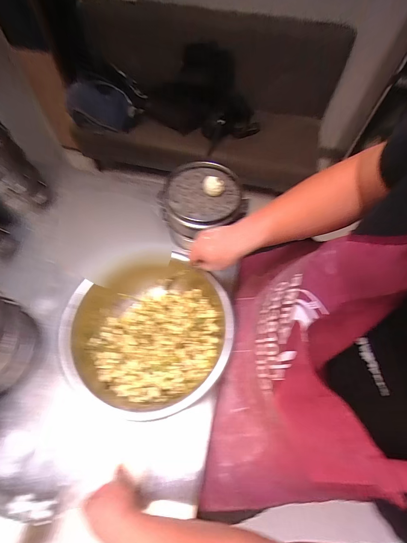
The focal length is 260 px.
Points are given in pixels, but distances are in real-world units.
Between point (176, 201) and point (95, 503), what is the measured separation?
57.6cm

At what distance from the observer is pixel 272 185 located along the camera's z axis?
1678 mm

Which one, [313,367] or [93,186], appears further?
[93,186]

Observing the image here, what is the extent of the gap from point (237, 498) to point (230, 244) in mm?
464

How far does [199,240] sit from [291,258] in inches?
9.29

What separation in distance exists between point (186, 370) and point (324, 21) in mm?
1926

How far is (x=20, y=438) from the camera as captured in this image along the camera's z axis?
0.520m

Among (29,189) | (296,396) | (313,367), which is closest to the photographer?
(313,367)

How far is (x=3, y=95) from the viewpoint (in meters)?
0.812

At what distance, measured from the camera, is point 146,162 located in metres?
1.859

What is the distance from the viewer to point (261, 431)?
1.477 ft

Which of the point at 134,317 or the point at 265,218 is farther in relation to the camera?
the point at 134,317

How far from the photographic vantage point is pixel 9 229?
722 mm

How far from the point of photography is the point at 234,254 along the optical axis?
446 mm

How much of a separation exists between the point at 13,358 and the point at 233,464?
460 mm

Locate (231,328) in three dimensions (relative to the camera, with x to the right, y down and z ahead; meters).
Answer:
(0.054, 0.108, 0.499)

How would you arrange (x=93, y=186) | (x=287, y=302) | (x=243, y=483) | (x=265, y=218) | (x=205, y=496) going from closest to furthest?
1. (x=287, y=302)
2. (x=265, y=218)
3. (x=243, y=483)
4. (x=205, y=496)
5. (x=93, y=186)

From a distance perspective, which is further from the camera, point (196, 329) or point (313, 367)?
point (196, 329)

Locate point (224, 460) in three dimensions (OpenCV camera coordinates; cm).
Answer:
(4.0, 35.7, 50.0)

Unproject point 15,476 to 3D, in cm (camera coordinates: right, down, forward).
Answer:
(-34.9, 38.1, 49.1)

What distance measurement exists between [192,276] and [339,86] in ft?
5.703

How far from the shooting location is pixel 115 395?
49.8cm

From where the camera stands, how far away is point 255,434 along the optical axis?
1.512 feet
